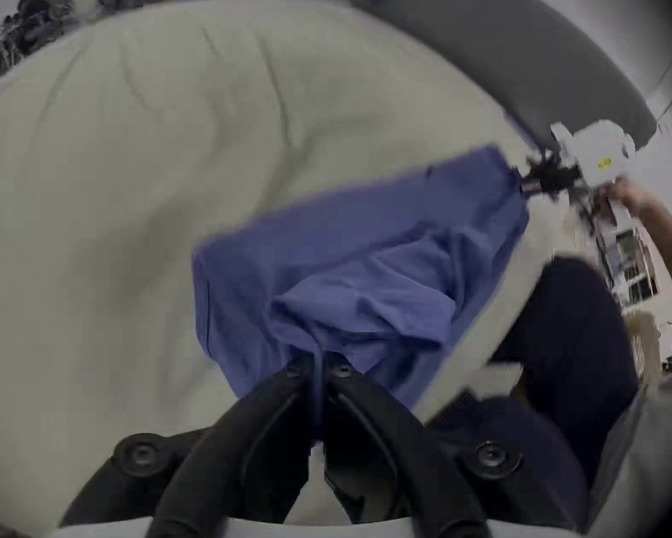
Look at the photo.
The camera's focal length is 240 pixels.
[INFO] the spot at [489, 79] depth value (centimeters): 60.6
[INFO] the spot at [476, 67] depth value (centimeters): 61.5
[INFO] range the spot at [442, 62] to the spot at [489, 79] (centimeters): 21.7
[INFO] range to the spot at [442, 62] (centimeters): 57.5
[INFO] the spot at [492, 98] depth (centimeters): 58.0
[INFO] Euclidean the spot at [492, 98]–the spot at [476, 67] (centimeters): 19.1
